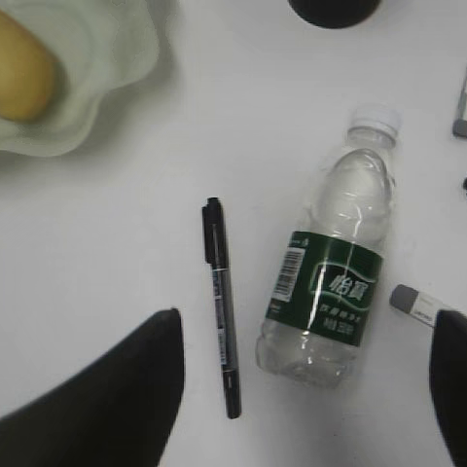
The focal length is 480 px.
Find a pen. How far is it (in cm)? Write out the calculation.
Location: (219, 303)
Edge pixels: (211, 197), (231, 418)
Apparent size = sqrt((231 - 211)^2 + (418 - 197)^2) = 222 px
Actual size: about 13.9 cm
Distance = focal length * actual size / apparent size = 480 * 13.9 / 222 = 30.1 cm
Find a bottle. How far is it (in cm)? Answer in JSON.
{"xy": [339, 264], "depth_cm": 26.3}
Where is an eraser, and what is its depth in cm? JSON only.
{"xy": [420, 305], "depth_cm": 30.6}
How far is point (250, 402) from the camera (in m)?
0.300
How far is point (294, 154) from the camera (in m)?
0.337
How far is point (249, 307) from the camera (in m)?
0.313
